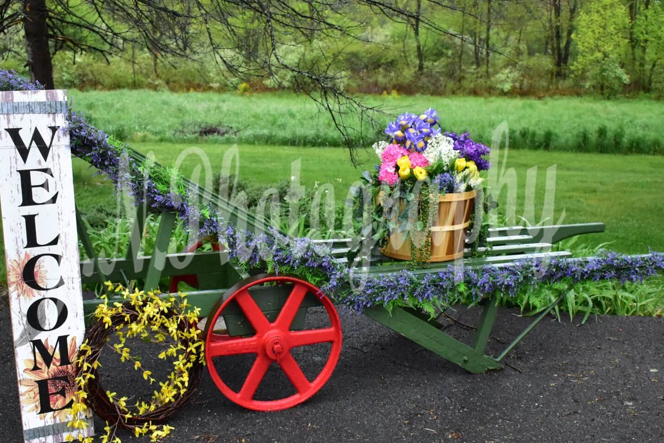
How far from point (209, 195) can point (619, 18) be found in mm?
5437

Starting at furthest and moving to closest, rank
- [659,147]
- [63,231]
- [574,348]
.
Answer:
[659,147]
[574,348]
[63,231]

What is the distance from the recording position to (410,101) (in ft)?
23.5

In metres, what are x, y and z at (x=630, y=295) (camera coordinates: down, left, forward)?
(0.51, -2.08, 4.67)

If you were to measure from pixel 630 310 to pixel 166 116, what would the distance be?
4973 mm

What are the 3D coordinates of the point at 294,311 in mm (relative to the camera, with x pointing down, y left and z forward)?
(405, 169, 2980)

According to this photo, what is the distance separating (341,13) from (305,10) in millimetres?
1968

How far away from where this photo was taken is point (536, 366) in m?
3.66

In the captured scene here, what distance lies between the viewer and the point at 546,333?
4.22 meters

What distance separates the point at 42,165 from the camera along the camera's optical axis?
2.57m

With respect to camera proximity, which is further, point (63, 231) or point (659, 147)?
point (659, 147)

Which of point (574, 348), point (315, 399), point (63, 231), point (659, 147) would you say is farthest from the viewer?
point (659, 147)

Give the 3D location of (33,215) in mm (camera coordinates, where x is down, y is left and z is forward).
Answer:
(-22, 1166, 2593)

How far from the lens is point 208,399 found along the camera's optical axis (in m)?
3.17

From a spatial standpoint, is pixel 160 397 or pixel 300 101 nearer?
pixel 160 397

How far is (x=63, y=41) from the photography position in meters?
5.80

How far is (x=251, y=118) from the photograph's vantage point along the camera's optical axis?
730 centimetres

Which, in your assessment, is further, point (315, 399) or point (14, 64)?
point (14, 64)

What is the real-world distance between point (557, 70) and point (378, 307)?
4872mm

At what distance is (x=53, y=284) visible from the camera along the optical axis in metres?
2.67

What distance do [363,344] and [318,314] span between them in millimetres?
755

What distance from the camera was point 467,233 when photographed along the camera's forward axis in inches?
141

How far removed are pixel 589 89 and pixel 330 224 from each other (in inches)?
134
